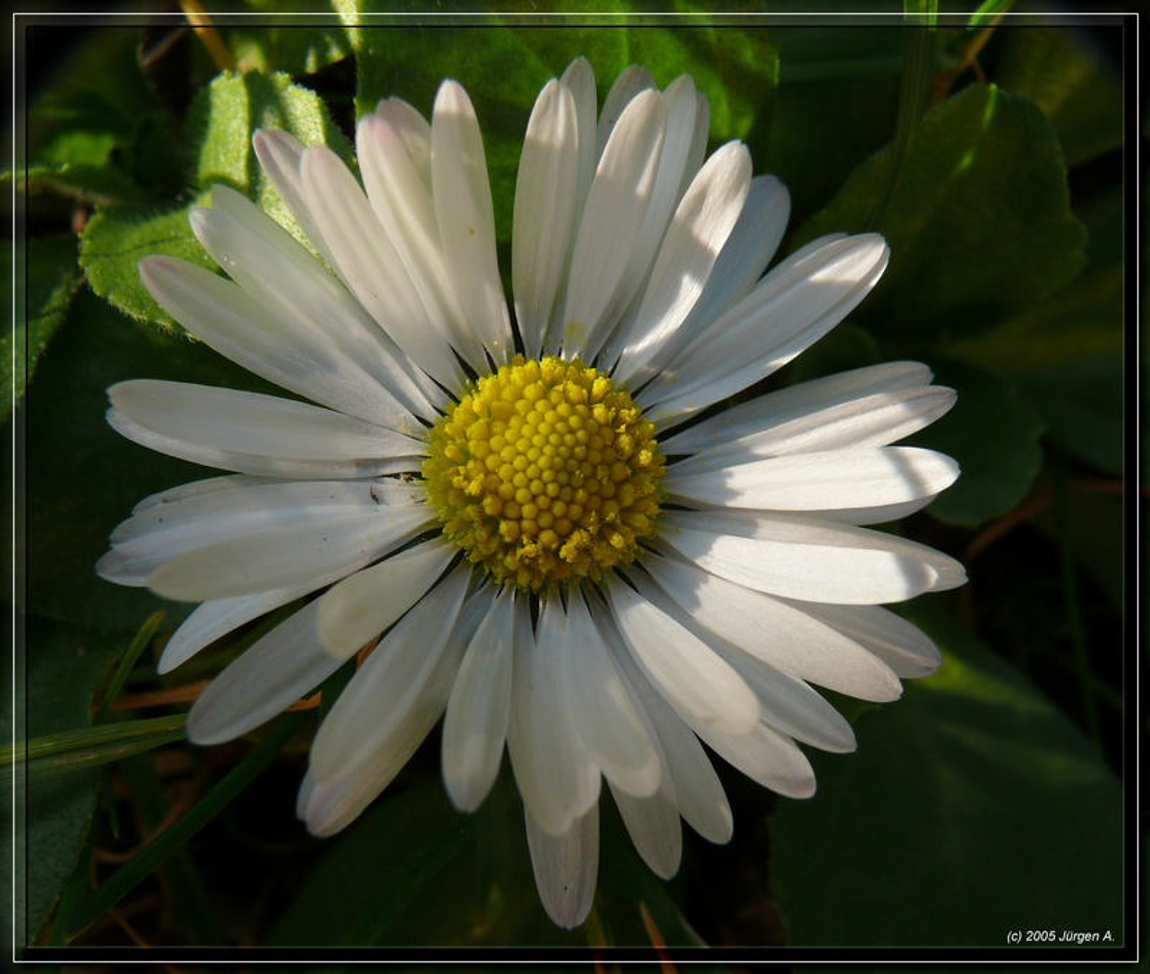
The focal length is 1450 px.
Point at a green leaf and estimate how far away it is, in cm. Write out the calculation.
Location: (542, 59)
Opposite edges: (361, 72), (775, 76)
Size in pixels = √((775 - 361)² + (76 - 72)²) = 414 px
Actual size ≈ 1.3 cm
Depth = focal length × actual size / size in pixels = 1450 × 1.3 / 414 = 4.6 cm
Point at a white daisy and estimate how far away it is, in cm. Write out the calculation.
Location: (538, 469)
Opposite edges: (143, 268), (926, 671)
Size in pixels = √((926 - 143)² + (671 - 268)²) = 881 px
Actual size ≈ 2.4 cm
Depth = focal length × actual size / size in pixels = 1450 × 2.4 / 881 = 4.0 cm
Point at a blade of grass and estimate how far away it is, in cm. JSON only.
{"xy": [187, 823], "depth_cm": 4.1}
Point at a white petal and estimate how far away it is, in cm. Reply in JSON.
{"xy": [258, 430], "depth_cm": 3.9}
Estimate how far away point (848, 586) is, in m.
0.039
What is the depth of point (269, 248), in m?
0.039
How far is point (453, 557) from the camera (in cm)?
4.1
